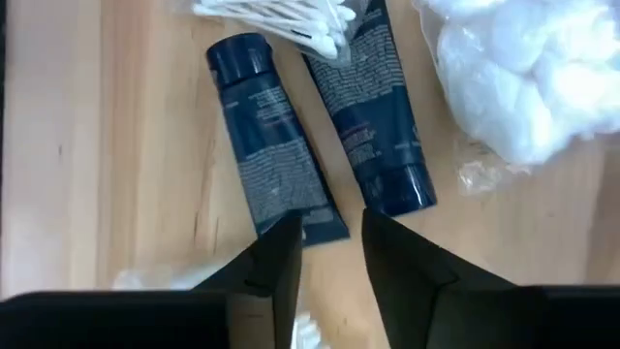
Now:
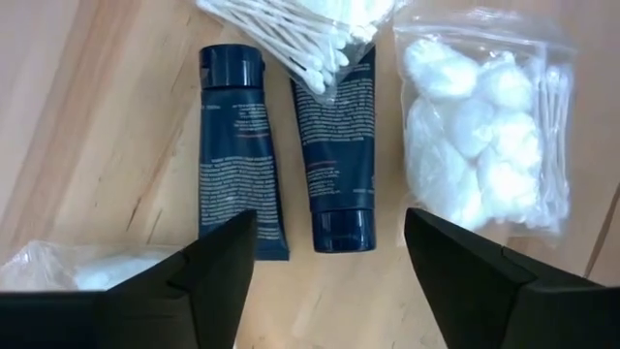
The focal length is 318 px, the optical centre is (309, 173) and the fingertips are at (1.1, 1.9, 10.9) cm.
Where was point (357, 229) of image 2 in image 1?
[411, 188]
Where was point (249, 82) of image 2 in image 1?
[260, 69]
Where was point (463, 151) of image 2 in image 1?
[512, 66]
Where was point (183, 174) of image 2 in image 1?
[227, 179]
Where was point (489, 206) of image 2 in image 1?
[566, 122]
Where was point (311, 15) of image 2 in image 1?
out of view
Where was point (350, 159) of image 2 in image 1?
[383, 116]
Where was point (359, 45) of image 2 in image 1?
out of view
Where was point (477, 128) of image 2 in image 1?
[523, 34]
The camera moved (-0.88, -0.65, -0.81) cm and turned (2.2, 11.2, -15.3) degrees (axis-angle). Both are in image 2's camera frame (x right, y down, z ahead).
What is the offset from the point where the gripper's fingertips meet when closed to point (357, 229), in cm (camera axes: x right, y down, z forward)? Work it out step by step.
Same point in image 1: (411, 188)
Lens distortion: small
Without the rotation = (411, 188) rotated by (-2.2, -11.2, 15.3) degrees = (338, 217)
Shift in x = 338 - 357 = -19 px
Pixels from centre = 338 - 309 = 29 px
Depth = (focal length * move right - pixels from centre * move ahead) / shift = (318 * (-0.88) - 29 * (-0.81)) / (-19) = (-279.84 - (-23.49)) / (-19) = -256.35 / (-19) = 13.5 cm
Right of the camera = (x - centre x) * depth / focal length = (357 - 309) * 13.5 / 318 = 2.0 cm
Down from the camera = (y - centre y) * depth / focal length = (229 - 173) * 13.5 / 318 = 2.4 cm
From the fingertips = (right, down, depth) - fingertips = (2.0, 2.4, 13.5) - (1.1, 1.9, 10.9) = (0.9, 0.5, 2.6) cm
If I closed now, would that point be between the fingertips? no
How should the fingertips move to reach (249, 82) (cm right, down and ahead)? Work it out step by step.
Same point in image 1: (260, 69)
Lens distortion: small
Without the rotation = (260, 69) rotated by (-2.2, -11.2, 15.3) degrees = (225, 60)
Shift in x = 225 - 249 = -24 px
Pixels from centre = 225 - 309 = -84 px
Depth = (focal length * move right - pixels from centre * move ahead) / shift = (318 * (-0.88) - (-84) * (-0.81)) / (-24) = (-279.84 - 68.04) / (-24) = -347.88 / (-24) = 14.5 cm
Right of the camera = (x - centre x) * depth / focal length = (249 - 309) * 14.5 / 318 = -2.7 cm
Down from the camera = (y - centre y) * depth / focal length = (82 - 173) * 14.5 / 318 = -4.1 cm
From the fingertips = (right, down, depth) - fingertips = (-2.7, -4.1, 14.5) - (1.1, 1.9, 10.9) = (-3.8, -6.0, 3.6) cm
If I closed now, would that point be between the fingertips? no
